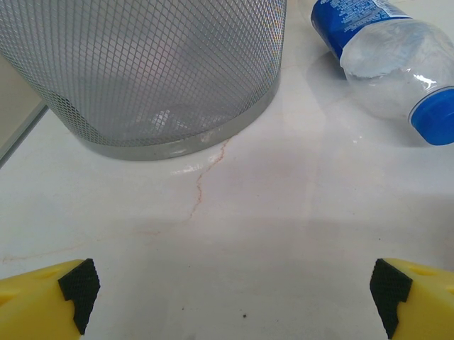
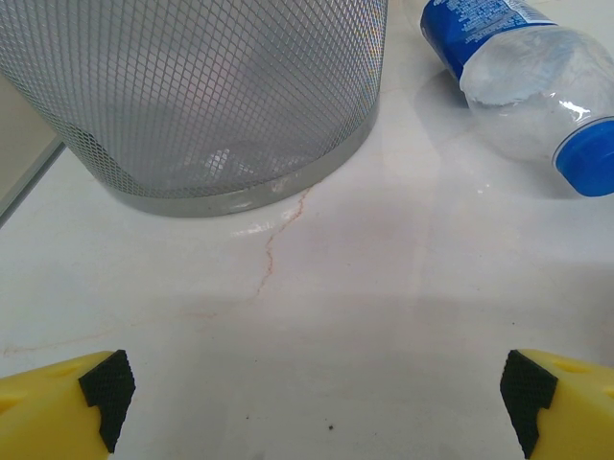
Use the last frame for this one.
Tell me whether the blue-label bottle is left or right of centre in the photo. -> Right
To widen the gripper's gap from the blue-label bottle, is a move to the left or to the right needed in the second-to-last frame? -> Left
